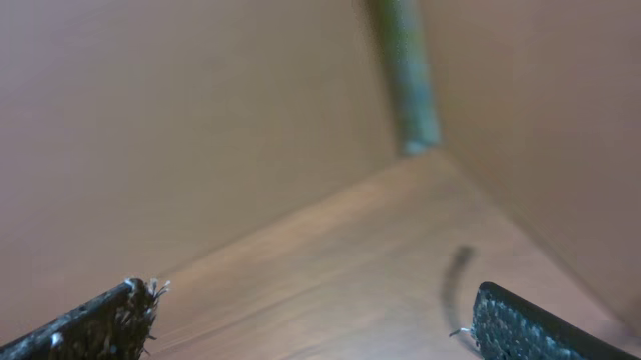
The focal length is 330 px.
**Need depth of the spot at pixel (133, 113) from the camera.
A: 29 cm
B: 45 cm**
B

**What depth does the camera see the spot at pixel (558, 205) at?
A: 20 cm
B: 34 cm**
B

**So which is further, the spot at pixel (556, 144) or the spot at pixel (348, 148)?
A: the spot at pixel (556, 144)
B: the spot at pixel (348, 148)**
B

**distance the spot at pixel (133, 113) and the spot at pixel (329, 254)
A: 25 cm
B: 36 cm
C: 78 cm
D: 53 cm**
B

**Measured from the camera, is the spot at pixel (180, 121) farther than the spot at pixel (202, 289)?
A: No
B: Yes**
A

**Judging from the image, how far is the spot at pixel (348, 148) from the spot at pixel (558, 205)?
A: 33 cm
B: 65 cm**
A

